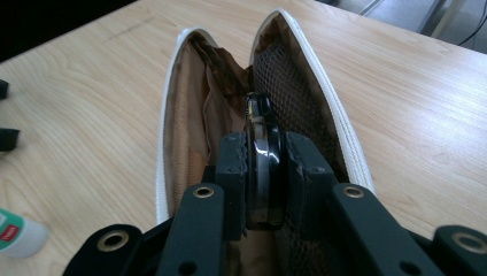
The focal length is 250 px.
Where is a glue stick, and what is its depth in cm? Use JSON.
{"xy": [24, 234], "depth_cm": 18.2}
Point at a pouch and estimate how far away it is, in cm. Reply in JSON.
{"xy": [208, 86], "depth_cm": 20.8}
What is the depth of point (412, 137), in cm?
23.9
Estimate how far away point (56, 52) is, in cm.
36.3
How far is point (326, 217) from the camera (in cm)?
7.1
